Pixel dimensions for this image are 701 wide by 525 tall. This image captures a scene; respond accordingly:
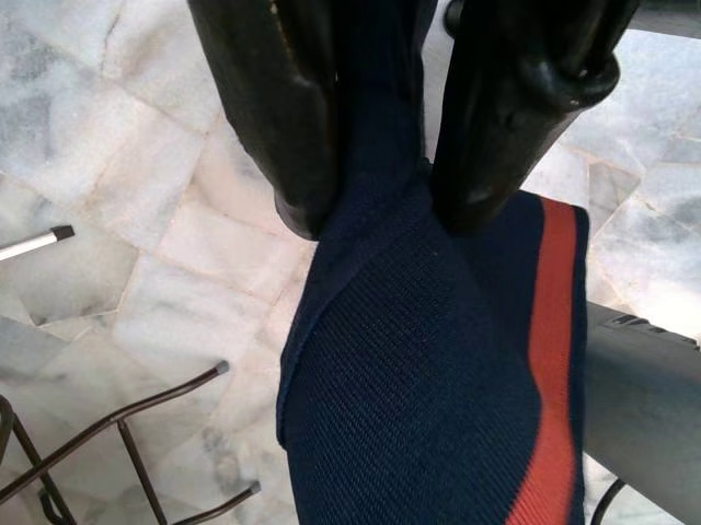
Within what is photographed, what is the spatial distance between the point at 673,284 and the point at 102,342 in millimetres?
1146

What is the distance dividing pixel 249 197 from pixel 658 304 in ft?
2.655

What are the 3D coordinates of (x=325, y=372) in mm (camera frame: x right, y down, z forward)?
(-4, 16, 70)

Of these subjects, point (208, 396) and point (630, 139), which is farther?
point (208, 396)

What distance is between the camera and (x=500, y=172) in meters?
0.072

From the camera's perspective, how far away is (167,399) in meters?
0.884

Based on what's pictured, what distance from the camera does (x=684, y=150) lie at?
0.711 m

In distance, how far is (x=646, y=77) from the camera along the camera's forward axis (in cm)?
66.6

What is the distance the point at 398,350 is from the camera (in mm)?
67

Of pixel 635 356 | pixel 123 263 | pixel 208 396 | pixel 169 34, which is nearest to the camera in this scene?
pixel 635 356

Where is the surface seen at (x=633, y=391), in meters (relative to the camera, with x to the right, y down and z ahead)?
(0.142, 0.060, 0.215)

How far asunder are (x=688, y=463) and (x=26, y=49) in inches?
36.65

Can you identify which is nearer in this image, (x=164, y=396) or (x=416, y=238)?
(x=416, y=238)

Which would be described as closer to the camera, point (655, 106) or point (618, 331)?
point (618, 331)

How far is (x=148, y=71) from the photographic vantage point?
68.9cm

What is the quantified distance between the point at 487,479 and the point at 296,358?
1.48 inches

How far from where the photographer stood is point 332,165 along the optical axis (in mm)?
72

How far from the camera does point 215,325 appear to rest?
2.969 feet

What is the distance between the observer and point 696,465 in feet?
0.601

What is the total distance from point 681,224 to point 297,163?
0.921 m

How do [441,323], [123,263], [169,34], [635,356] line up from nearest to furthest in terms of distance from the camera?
[441,323]
[635,356]
[169,34]
[123,263]

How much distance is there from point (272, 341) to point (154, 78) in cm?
54.4

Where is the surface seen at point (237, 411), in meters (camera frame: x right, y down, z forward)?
(-0.264, 0.331, 1.022)
